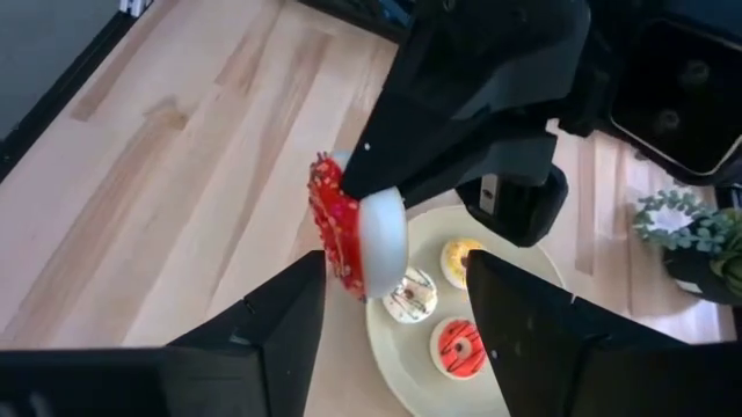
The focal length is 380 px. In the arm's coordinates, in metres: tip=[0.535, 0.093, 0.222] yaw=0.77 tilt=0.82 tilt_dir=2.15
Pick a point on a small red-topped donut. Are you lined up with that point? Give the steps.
Small red-topped donut: pixel (348, 236)
Where the gripper would land if it went straight down: (406, 272)
Offset right in the image ≈ -0.018 m
Offset up in the image ≈ 0.008 m
Image right, in the arm's axes = (cos(yaw), sin(yaw)) = (cos(0.77), sin(0.77)) = (0.718, 0.696)
Image up, in the arm's axes = (-sin(yaw), cos(yaw)) = (-0.696, 0.718)
Move = offset right · image right + offset up · image up = -0.018 · (0.718, 0.696) + 0.008 · (-0.696, 0.718) = (-0.018, -0.007) m
Target = tip + move = (0.535, 0.093) + (-0.018, -0.007) = (0.517, 0.086) m
Distance to move = √((-0.018)² + (-0.007)²) = 0.019 m
Lined up (within 0.02 m)? 0.019 < 0.02, so yes
